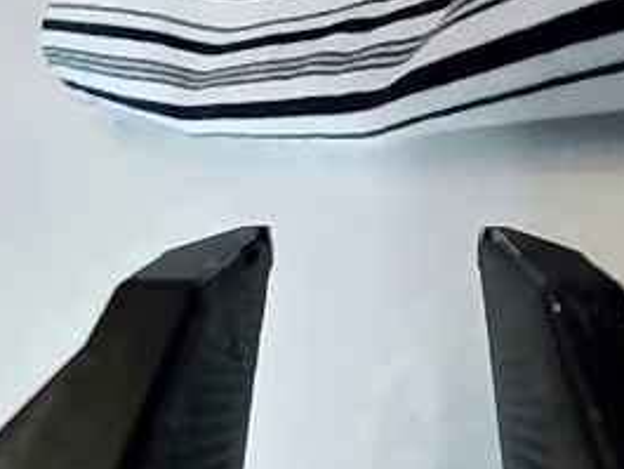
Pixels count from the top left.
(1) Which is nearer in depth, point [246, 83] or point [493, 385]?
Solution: point [493, 385]
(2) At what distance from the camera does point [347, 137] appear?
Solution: about 14.3 cm
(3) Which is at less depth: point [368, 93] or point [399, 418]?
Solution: point [399, 418]
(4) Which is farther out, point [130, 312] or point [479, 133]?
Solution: point [479, 133]
